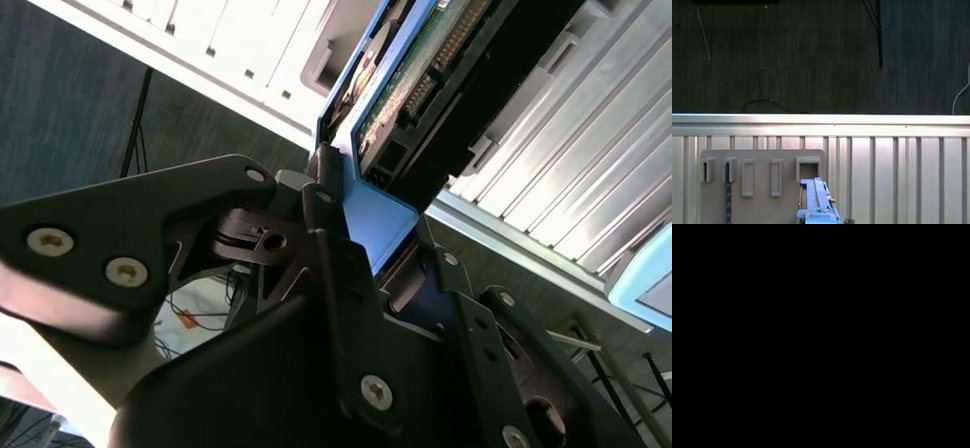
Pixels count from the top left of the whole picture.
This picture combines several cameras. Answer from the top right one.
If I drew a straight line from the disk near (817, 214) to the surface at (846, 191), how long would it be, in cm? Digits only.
29.8
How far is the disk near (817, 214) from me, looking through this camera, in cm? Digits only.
14.2
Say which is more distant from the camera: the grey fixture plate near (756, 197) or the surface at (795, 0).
surface at (795, 0)
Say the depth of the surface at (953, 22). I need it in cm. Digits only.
139.4
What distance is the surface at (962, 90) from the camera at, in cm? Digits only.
135.6
